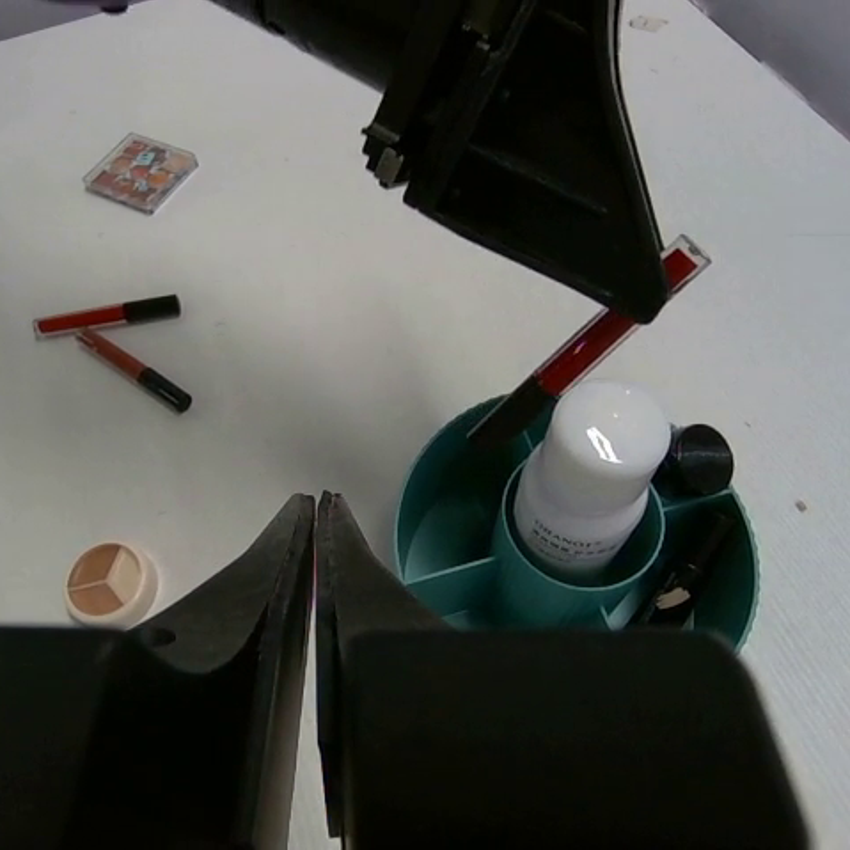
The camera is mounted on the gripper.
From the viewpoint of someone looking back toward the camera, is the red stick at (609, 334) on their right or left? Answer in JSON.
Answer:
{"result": "left"}
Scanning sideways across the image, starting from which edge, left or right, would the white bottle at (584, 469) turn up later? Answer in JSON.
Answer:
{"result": "left"}
